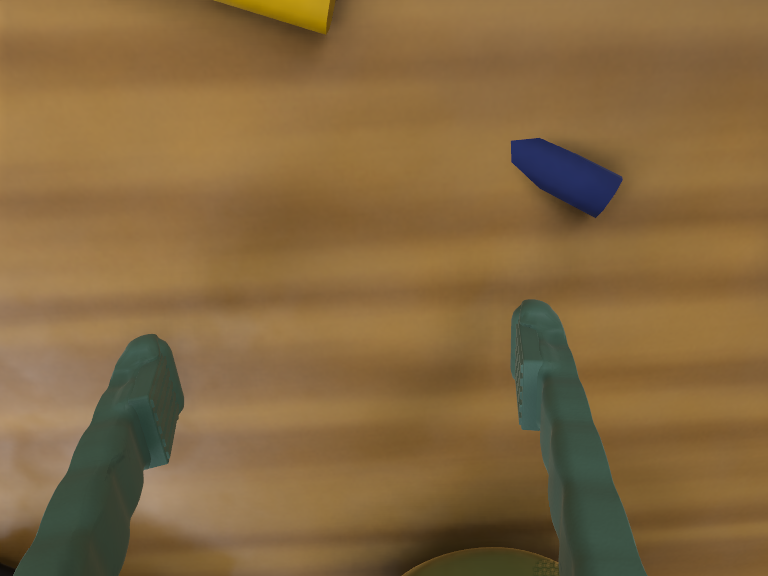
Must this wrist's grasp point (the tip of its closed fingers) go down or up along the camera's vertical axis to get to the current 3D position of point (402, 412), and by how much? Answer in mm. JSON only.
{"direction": "down", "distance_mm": 34}

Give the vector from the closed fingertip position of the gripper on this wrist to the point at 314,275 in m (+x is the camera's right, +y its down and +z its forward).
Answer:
(-0.015, -0.030, 0.016)

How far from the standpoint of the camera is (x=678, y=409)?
223mm

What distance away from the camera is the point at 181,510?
9.17 inches

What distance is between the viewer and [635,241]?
0.191 meters

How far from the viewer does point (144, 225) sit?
0.592ft

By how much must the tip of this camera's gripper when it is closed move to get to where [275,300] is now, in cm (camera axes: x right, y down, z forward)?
(-3.2, -2.0, 2.0)

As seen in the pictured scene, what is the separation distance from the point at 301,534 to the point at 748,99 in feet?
0.924

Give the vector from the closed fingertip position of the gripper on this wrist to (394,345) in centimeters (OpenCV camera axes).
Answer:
(1.9, 0.1, 3.0)

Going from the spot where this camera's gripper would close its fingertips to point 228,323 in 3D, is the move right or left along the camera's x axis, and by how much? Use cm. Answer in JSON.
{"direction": "left", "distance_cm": 5.3}

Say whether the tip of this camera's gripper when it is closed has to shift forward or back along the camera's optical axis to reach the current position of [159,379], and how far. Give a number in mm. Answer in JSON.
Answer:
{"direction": "back", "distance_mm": 28}

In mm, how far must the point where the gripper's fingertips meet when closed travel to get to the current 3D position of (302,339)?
34

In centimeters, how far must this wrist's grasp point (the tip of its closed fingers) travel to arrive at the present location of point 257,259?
5.4

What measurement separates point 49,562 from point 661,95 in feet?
0.735

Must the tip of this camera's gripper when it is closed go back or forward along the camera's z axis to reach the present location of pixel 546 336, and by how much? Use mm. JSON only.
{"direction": "back", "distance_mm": 24}

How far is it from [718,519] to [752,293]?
13.6cm

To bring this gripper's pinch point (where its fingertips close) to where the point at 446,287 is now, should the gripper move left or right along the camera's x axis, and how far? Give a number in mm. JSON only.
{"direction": "right", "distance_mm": 41}

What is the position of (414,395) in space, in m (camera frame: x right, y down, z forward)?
(0.014, 0.051, 0.214)

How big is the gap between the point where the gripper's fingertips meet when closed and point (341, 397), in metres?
0.047

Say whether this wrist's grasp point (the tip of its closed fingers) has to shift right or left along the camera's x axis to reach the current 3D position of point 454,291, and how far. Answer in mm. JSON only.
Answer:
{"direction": "right", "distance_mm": 45}
